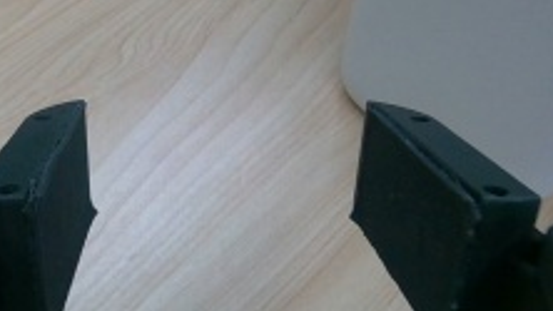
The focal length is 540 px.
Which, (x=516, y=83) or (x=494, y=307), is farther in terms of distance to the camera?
(x=516, y=83)

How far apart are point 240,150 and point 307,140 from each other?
31 millimetres

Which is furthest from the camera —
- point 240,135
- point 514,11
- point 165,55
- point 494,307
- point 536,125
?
point 165,55

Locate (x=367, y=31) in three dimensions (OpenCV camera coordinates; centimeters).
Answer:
(3.6, -5.1, 22.8)

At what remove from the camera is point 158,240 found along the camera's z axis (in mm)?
208

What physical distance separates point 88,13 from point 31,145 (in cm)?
22.3

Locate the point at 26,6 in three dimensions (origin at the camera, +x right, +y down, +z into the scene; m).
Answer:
(-0.141, -0.085, 0.284)

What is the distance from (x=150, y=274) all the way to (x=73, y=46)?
0.448 feet

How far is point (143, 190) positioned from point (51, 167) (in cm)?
14.3

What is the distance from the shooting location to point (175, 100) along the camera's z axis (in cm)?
25.2

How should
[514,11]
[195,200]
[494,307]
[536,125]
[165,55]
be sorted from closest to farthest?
[494,307]
[514,11]
[536,125]
[195,200]
[165,55]

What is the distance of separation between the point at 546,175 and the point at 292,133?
0.097 meters

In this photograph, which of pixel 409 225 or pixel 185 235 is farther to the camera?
pixel 185 235

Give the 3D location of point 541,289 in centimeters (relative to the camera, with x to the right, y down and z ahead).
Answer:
(3.4, 1.8, 7.8)

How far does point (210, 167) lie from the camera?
0.231 metres

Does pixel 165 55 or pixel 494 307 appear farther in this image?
pixel 165 55

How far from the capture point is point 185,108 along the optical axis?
0.820 ft

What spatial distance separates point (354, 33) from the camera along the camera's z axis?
0.235 m

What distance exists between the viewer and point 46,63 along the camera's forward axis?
10.20 inches

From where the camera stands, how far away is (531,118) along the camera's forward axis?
0.198m

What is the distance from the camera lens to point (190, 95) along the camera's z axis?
0.255m

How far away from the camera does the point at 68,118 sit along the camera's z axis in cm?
9.7

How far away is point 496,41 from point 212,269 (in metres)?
0.124
